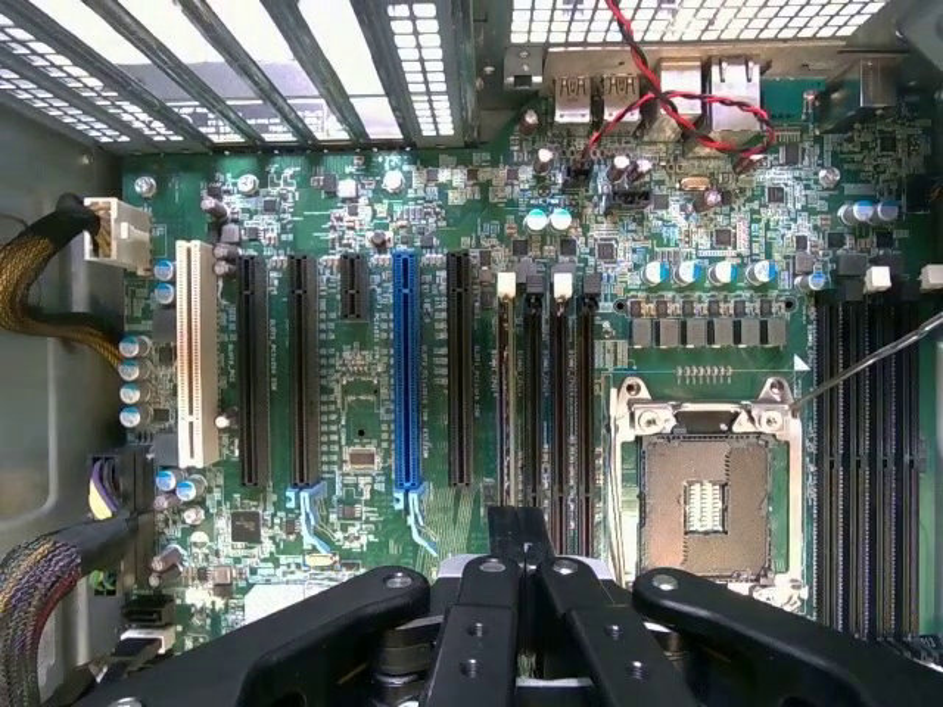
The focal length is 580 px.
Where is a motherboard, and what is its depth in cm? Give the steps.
Position in the image: (385, 346)
Edges: (123, 374), (862, 355)
Size in pixels = √((862 − 123)² + (374 − 355)²) = 739 px
Actual size ≈ 28.7 cm
Depth = focal length × actual size ÷ size in pixels = 580 × 28.7 ÷ 739 = 22.5 cm
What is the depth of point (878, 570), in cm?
22.4
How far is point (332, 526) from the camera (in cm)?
23.2
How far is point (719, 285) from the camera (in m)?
0.225
